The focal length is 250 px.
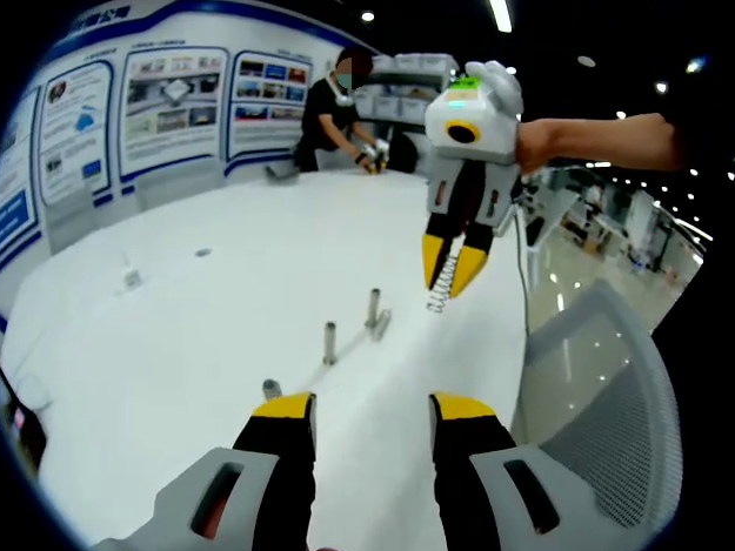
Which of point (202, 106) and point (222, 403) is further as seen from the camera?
point (202, 106)

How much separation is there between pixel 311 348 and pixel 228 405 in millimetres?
122

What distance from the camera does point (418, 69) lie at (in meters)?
1.746

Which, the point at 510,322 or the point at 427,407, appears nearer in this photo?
the point at 427,407

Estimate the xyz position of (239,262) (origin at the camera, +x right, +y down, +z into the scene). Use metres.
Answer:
(-0.243, -0.025, 0.430)

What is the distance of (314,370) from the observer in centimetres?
25.9

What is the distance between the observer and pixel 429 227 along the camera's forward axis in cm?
21.6

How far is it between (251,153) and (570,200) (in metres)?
2.515

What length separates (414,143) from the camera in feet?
7.474

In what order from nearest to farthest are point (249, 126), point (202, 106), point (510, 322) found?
point (510, 322), point (202, 106), point (249, 126)

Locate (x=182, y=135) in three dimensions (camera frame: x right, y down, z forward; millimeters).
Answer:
(-1483, -1131, 1357)

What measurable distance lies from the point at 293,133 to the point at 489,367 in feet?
9.097

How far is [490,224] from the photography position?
0.601ft

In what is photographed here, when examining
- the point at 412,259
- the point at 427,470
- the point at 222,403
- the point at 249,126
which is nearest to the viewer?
the point at 427,470

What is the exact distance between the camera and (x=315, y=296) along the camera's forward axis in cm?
37.4

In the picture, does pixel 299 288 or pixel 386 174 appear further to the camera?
pixel 386 174

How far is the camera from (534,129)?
0.180m

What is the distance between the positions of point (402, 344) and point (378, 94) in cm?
299.7

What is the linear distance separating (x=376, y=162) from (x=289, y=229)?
3.726 feet

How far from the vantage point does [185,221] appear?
588 millimetres

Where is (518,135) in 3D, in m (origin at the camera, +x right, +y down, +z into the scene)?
(0.133, -0.125, 0.166)

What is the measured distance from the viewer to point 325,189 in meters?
0.998

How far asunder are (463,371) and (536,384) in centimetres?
13.0
